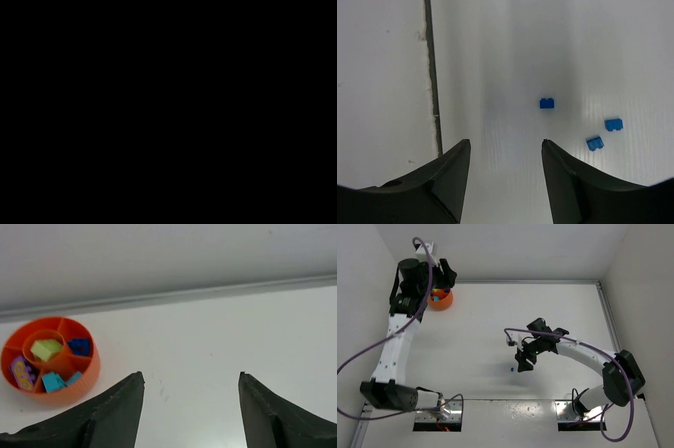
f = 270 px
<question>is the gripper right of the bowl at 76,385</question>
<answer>Yes</answer>
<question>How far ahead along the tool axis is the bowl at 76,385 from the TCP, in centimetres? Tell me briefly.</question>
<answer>14.9 cm ahead.</answer>
